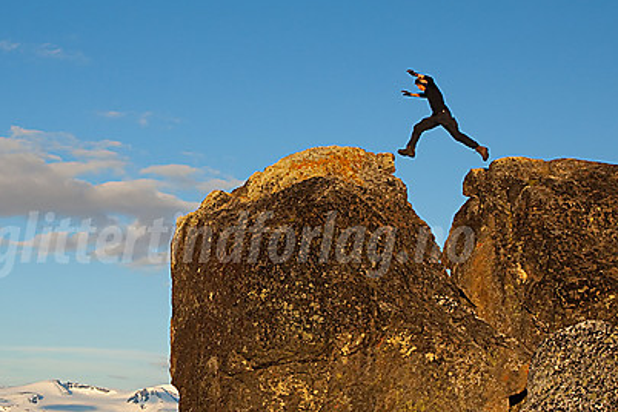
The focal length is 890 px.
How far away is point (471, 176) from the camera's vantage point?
37.0 m

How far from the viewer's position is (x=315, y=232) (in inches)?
1324

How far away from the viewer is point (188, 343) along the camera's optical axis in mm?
35088

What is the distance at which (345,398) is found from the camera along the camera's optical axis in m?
30.8

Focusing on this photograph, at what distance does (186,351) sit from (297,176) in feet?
27.3

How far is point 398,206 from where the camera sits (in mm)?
35473

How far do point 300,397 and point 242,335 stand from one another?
9.99 ft

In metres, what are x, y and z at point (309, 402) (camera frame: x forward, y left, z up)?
(30.94, 0.02, -6.72)

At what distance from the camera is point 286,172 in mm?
36839

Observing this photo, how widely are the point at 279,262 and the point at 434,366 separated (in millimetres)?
6564

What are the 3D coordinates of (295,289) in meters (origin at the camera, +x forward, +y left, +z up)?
(32.59, 0.51, -3.04)

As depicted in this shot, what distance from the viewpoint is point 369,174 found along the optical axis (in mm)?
36148

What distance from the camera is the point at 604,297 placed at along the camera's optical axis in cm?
3175

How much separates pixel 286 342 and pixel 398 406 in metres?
4.36

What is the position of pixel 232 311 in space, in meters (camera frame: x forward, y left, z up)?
(32.88, 2.82, -3.89)

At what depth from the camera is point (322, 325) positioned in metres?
31.8

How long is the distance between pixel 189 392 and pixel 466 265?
463 inches

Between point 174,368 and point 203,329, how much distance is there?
400 centimetres
